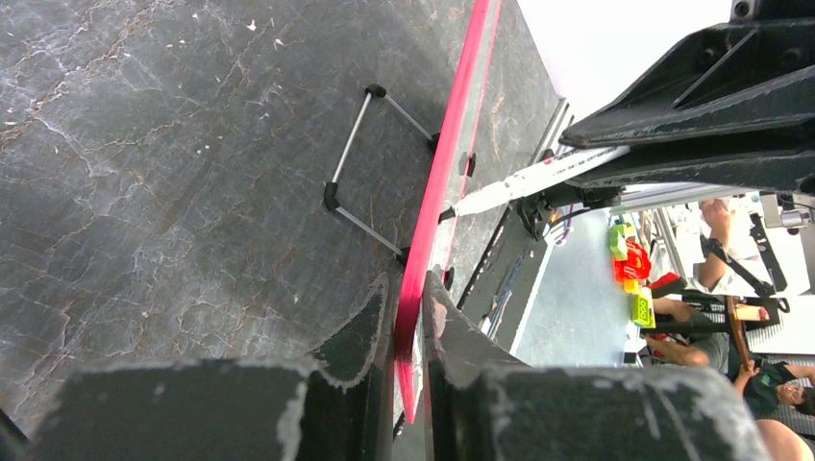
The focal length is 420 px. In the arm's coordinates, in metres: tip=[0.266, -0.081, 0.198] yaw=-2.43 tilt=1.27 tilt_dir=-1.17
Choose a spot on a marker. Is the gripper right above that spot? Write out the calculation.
Marker: pixel (555, 170)
Where the gripper would land: (207, 311)
Error right in the image ≈ 0.037 m
Error up in the image ≈ 0.042 m
Image right, in the arm's axes = (cos(yaw), sin(yaw)) = (cos(-2.43), sin(-2.43)) = (-0.757, -0.653)
Image up, in the arm's axes = (-sin(yaw), cos(yaw)) = (0.653, -0.757)
Move = error right × image right + error up × image up = 0.037 × (-0.757, -0.653) + 0.042 × (0.653, -0.757) = (-0.001, -0.056) m
Target = tip + move = (0.266, -0.081) + (-0.001, -0.056) = (0.265, -0.137) m
Distance to move = √((-0.001)² + (-0.056)²) = 0.056 m
Lined up (within 0.02 m)? 0.056 ≥ 0.02, so no
